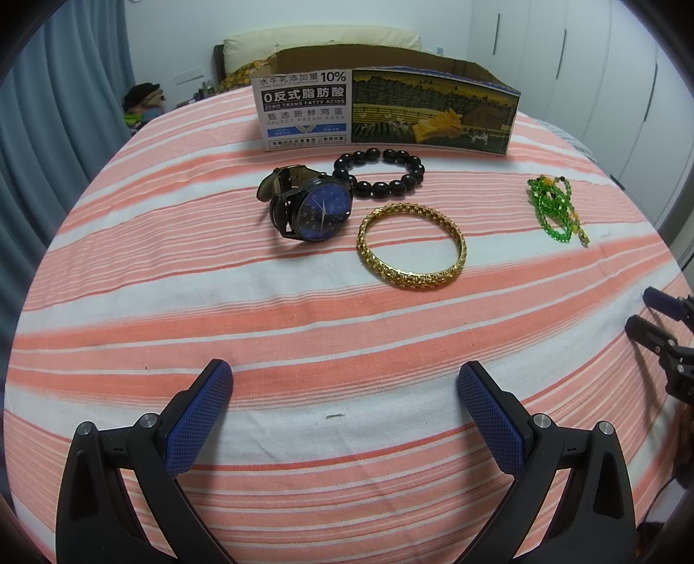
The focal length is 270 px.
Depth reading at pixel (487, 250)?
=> About 0.156 m.
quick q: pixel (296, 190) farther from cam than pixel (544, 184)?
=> No.
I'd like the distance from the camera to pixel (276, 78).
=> About 0.177 m.
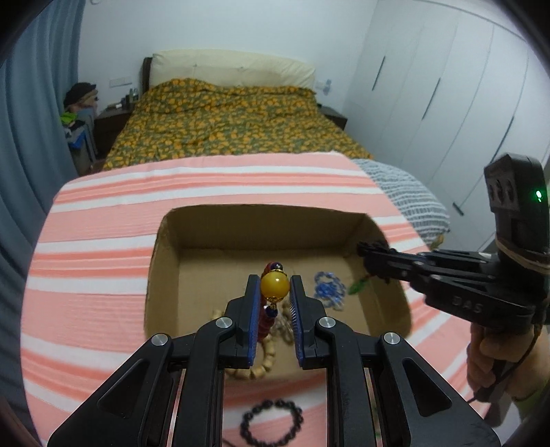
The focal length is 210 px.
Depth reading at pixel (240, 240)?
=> About 0.308 m.
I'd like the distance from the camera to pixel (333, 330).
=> About 0.073 m.
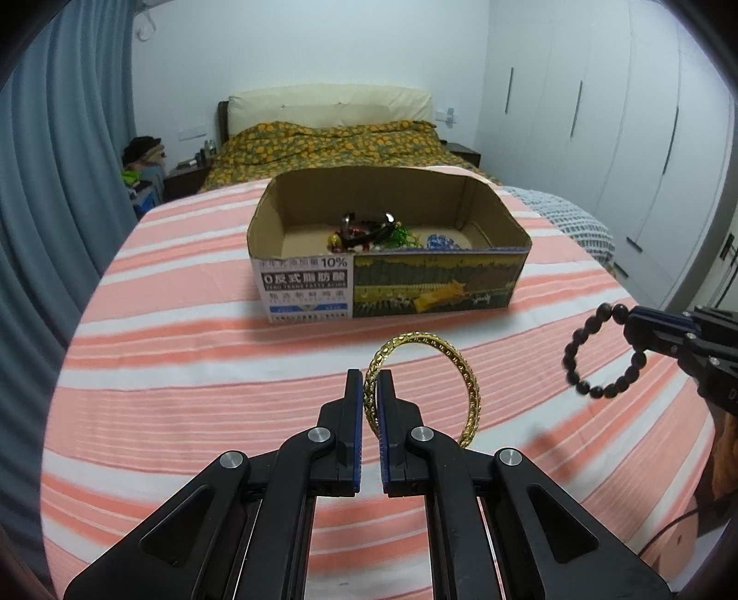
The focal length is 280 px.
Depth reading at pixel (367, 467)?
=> About 0.185 m.
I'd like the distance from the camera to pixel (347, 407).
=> About 0.096 m.
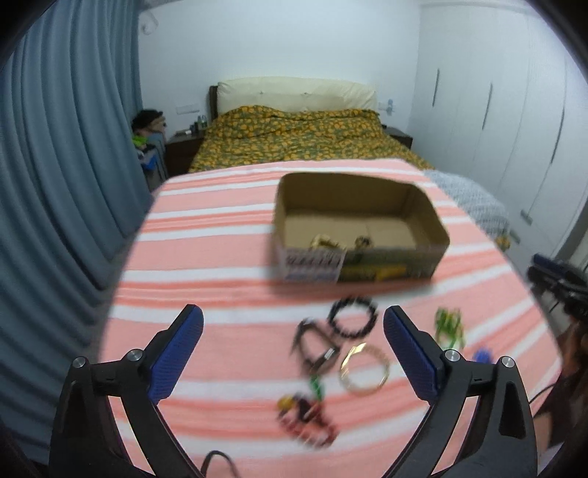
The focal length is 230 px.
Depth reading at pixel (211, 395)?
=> About 0.225 m.
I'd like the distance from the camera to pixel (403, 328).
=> About 0.089 m.
